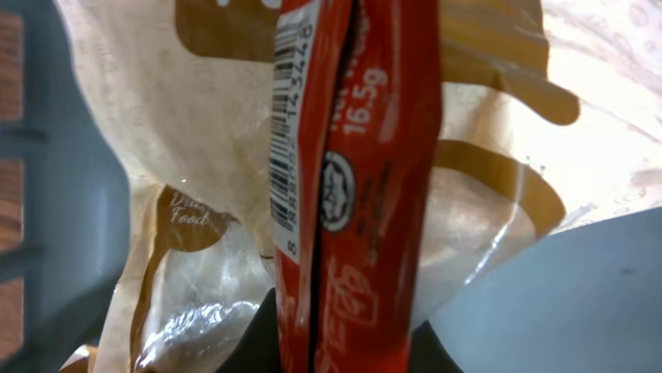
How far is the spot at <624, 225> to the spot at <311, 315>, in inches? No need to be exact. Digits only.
4
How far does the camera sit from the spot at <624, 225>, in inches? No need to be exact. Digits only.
4
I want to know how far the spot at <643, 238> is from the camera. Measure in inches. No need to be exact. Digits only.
4
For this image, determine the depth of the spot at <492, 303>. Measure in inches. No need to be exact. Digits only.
4
